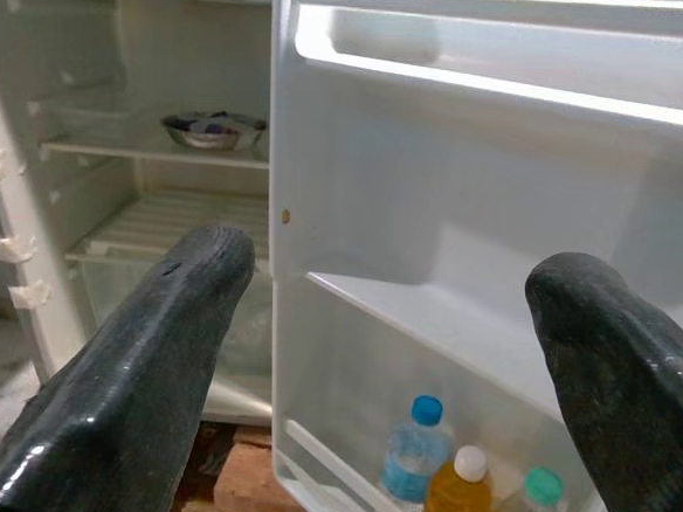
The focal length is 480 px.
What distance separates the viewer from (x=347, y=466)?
52.0 cm

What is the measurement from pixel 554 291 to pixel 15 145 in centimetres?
72.6

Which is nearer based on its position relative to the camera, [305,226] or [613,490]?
[613,490]

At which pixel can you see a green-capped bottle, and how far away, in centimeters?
[524,505], 42.3 centimeters

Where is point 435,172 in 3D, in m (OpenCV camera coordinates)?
(0.080, -0.071, 0.403)

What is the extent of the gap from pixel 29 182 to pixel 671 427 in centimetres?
76.7

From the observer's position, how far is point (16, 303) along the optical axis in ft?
2.237

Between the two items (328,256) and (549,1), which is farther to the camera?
(328,256)

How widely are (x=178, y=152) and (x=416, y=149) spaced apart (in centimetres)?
40.3

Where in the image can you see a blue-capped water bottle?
(412, 459)

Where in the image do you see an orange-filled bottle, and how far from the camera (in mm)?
(460, 498), 437 mm

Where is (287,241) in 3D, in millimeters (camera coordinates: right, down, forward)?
(-54, -14, 460)

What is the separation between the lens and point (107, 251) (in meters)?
0.741

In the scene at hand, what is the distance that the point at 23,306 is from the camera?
0.684 metres

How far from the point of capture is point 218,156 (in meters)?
0.669

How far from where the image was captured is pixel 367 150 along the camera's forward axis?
1.448 ft

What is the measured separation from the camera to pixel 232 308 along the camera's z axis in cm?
9.1

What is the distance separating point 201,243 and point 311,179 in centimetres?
36.4

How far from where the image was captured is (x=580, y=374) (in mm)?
82

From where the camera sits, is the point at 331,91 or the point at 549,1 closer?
the point at 549,1
